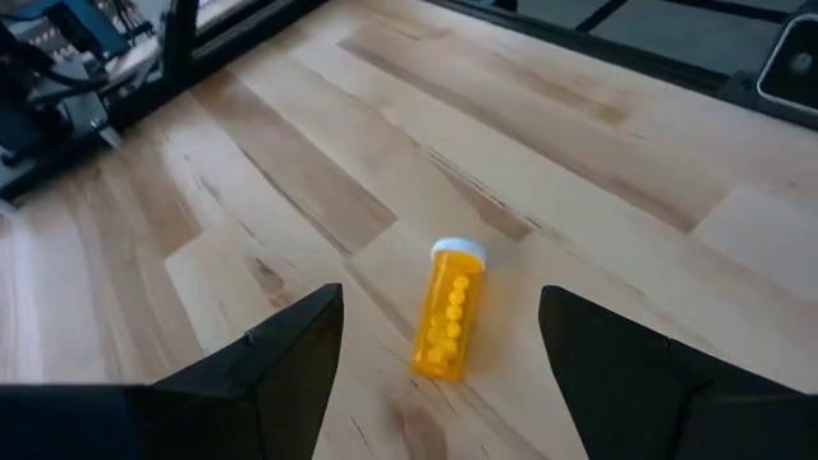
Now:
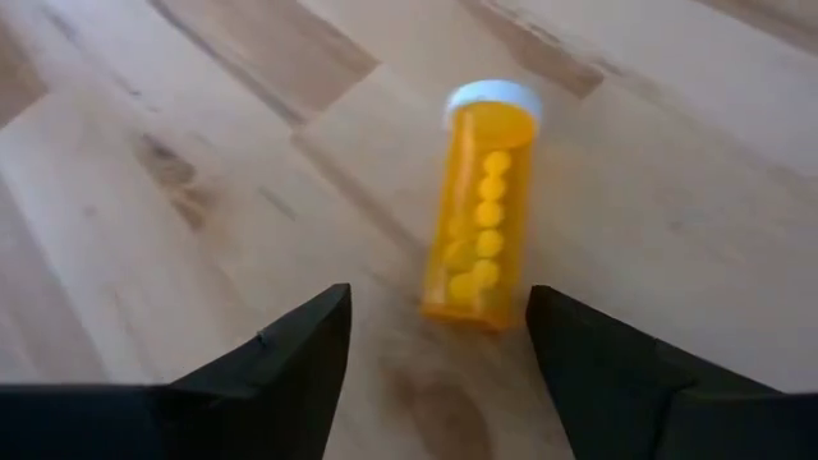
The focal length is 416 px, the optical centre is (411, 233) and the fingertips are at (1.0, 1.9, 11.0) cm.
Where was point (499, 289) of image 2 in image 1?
[455, 358]
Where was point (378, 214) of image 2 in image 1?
[392, 311]
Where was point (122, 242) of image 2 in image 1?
[239, 324]
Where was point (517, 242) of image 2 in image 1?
[468, 331]
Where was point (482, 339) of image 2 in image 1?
[445, 388]
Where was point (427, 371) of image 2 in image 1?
[411, 405]
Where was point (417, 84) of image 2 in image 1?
[420, 232]
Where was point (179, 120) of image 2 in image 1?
[277, 251]
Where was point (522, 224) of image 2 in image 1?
[471, 320]
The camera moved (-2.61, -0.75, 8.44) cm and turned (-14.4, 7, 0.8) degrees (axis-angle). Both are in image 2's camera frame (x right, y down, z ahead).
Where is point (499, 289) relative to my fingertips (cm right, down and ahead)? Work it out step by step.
Match in image 1: (455, 358)
Lens distortion: small
Without the rotation = (455, 358) rotated by (14.4, -7, -0.8) degrees = (404, 249)
Parallax in x = 404 - 499 = -95 px
Pixels from centre = 404 - 411 = -7 px
Depth = (focal length * move right - pixels from centre * move ahead) / parallax = (416 * (-2.61) - (-7) * 8.44) / (-95) = (-1085.76 - (-59.08)) / (-95) = -1026.68 / (-95) = 10.8 cm
Right of the camera = (x - centre x) * depth / focal length = (499 - 411) * 10.8 / 416 = 2.3 cm
Down from the camera = (y - centre y) * depth / focal length = (289 - 233) * 10.8 / 416 = 1.5 cm
Offset = (right, down, depth) - fingertips = (2.3, 1.5, 10.8) - (1.0, 1.9, 11.0) = (1.3, -0.4, -0.2) cm
Would closing now pinch that exact spot? yes
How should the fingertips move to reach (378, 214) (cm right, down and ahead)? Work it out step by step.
Match in image 1: (392, 311)
Lens distortion: small
Without the rotation = (392, 311) rotated by (14.4, -7, -0.8) degrees = (341, 206)
Parallax in x = 341 - 378 = -37 px
Pixels from centre = 341 - 411 = -70 px
Depth = (focal length * move right - pixels from centre * move ahead) / parallax = (416 * (-2.61) - (-70) * 8.44) / (-37) = (-1085.76 - (-590.8)) / (-37) = -494.96 / (-37) = 13.4 cm
Right of the camera = (x - centre x) * depth / focal length = (378 - 411) * 13.4 / 416 = -1.1 cm
Down from the camera = (y - centre y) * depth / focal length = (214 - 233) * 13.4 / 416 = -0.6 cm
Offset = (right, down, depth) - fingertips = (-1.1, -0.6, 13.4) - (1.0, 1.9, 11.0) = (-2.1, -2.5, 2.4) cm
Would closing now pinch that exact spot? no
